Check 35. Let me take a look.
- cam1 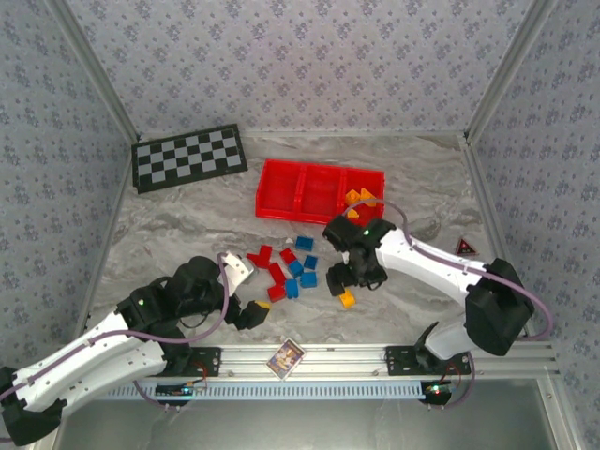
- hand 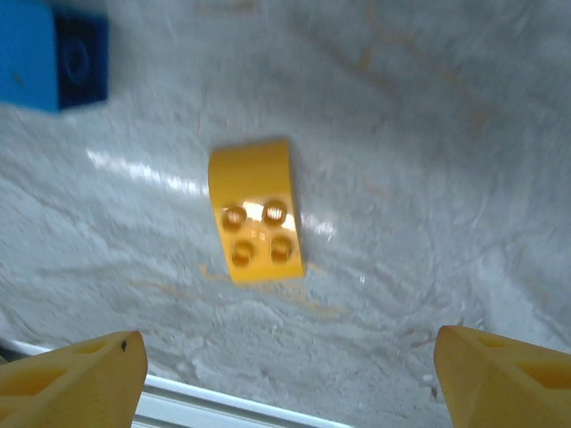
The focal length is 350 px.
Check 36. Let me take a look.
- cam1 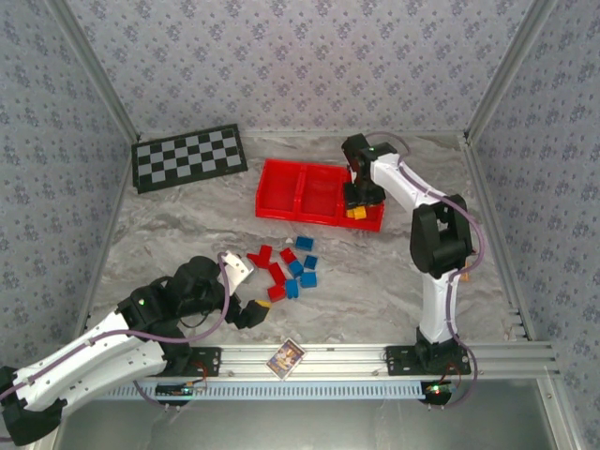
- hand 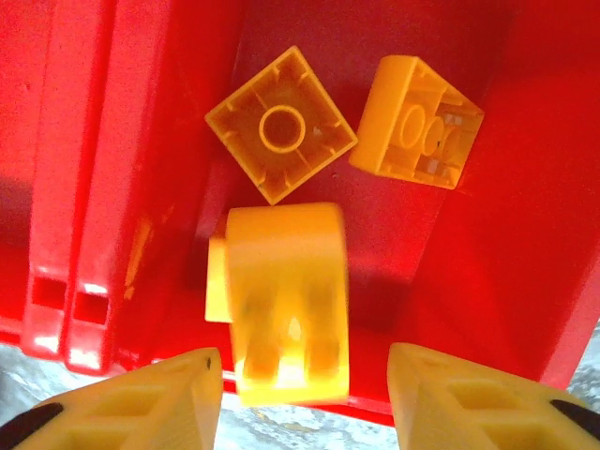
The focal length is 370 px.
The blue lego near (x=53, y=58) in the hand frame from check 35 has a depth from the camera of 10.4 centimeters.
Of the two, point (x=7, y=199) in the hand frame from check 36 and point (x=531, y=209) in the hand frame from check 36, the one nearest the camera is point (x=531, y=209) in the hand frame from check 36.
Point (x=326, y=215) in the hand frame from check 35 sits 15.6 centimeters from the camera.
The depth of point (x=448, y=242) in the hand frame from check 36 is 14.4 centimeters.
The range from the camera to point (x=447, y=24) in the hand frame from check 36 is 13.6 centimeters.
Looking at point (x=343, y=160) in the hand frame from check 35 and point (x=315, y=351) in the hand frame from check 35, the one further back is point (x=315, y=351) in the hand frame from check 35.
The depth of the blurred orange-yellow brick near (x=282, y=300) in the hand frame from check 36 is 10.3 centimeters.
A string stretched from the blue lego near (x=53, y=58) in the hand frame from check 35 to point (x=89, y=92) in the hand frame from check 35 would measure 2.2 centimeters.
